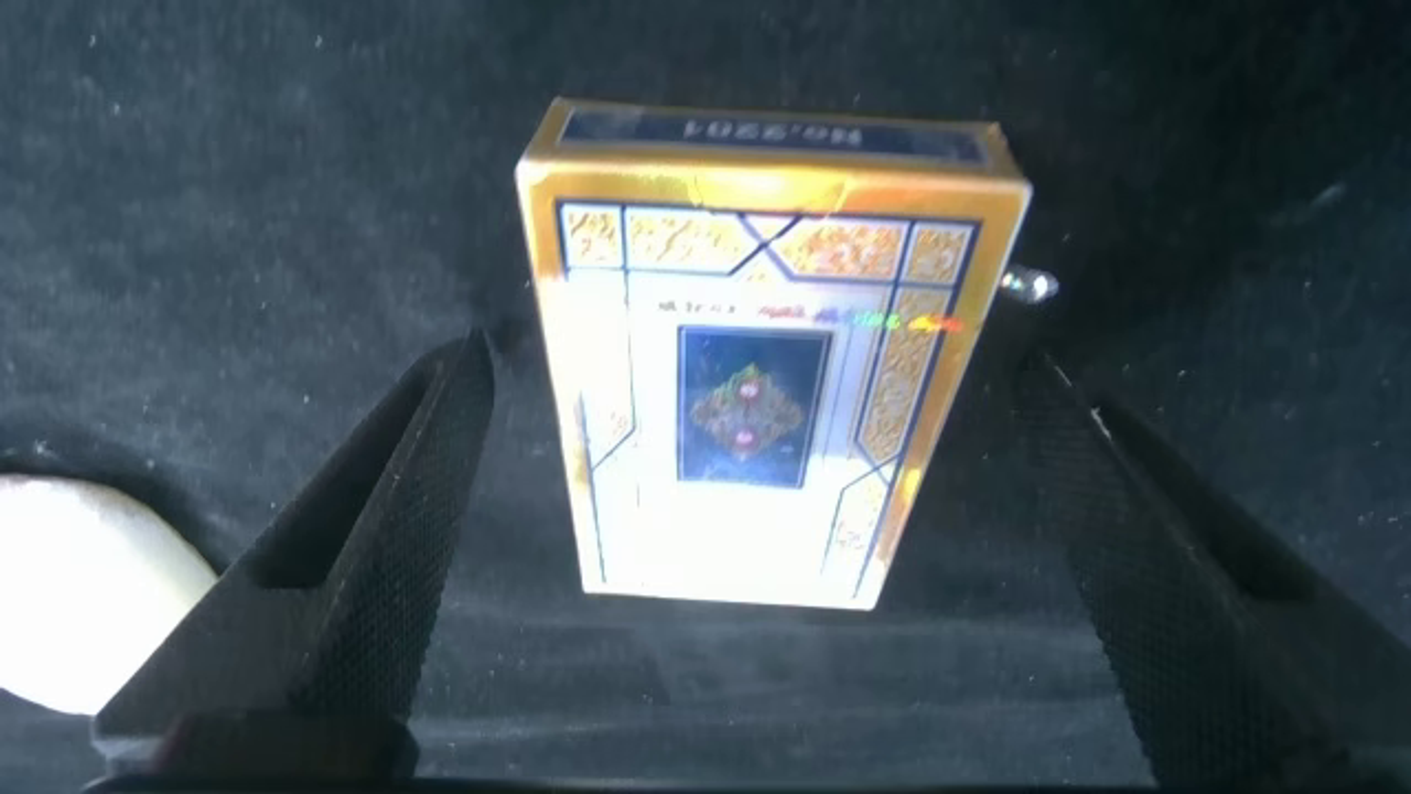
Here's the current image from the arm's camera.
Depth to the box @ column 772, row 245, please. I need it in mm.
From the viewpoint of this photo, the box @ column 772, row 245 is 92 mm away.
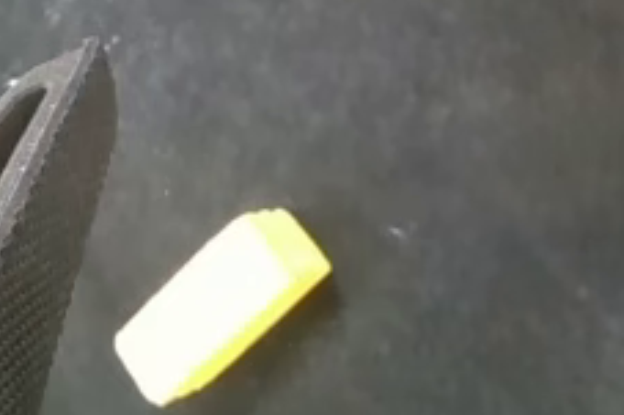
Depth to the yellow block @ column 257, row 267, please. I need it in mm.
From the viewpoint of this photo, the yellow block @ column 257, row 267 is 276 mm away.
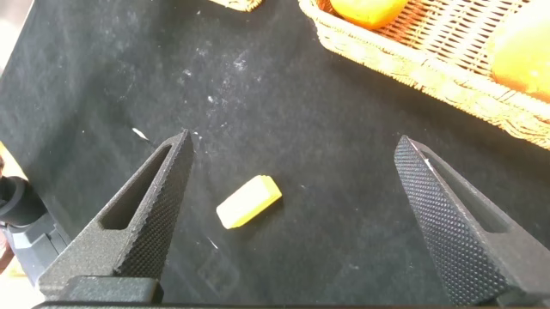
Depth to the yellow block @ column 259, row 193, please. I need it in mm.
From the viewpoint of this photo, the yellow block @ column 259, row 193 is 294 mm away.
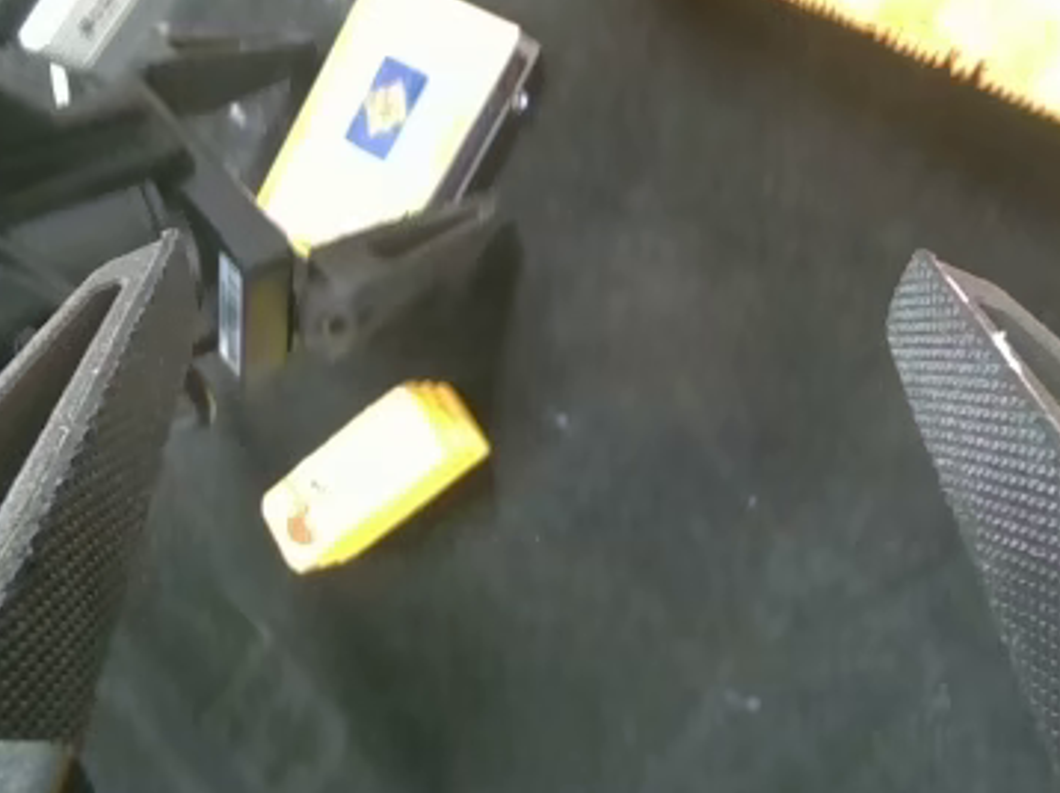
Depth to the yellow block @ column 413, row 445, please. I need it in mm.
From the viewpoint of this photo, the yellow block @ column 413, row 445 is 288 mm away.
